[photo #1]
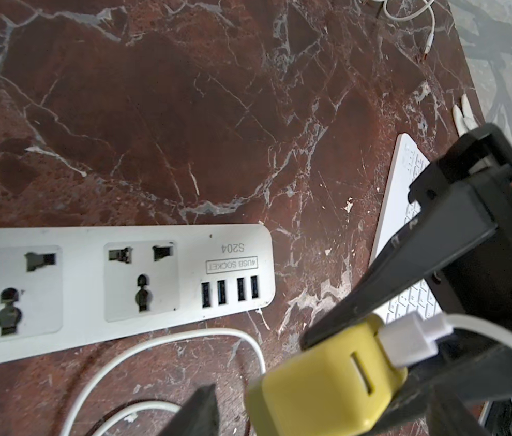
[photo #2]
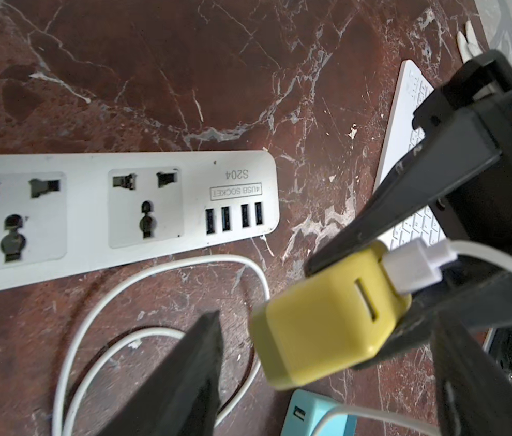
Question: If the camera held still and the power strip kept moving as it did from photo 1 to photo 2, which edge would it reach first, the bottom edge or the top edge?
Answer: the top edge

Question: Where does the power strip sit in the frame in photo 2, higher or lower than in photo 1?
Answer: higher

